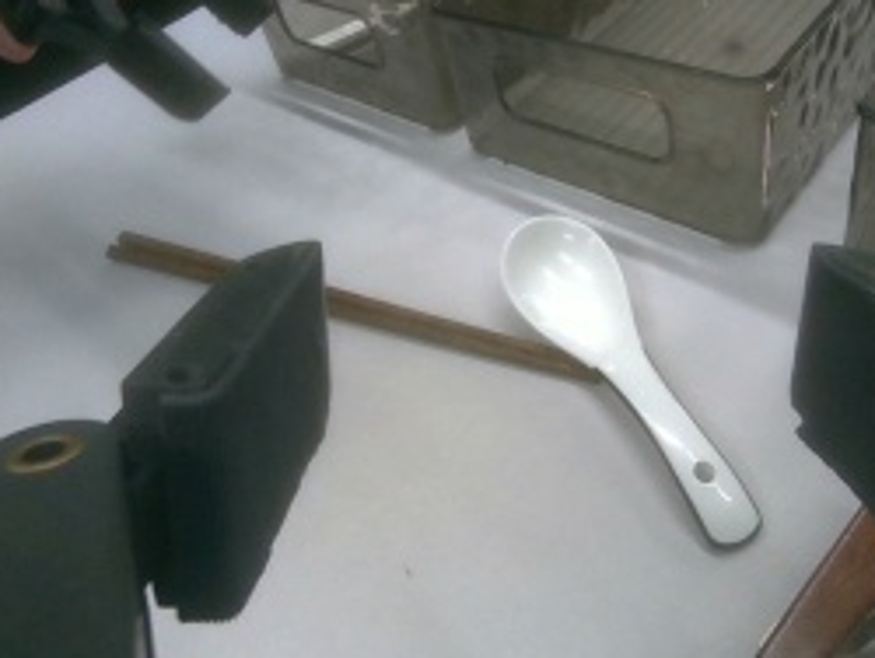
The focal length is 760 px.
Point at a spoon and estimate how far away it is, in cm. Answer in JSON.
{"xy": [561, 274], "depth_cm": 28.6}
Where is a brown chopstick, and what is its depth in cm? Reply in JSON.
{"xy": [141, 250], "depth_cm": 36.0}
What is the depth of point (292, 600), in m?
0.227
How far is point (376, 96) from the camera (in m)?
0.409
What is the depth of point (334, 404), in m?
0.278
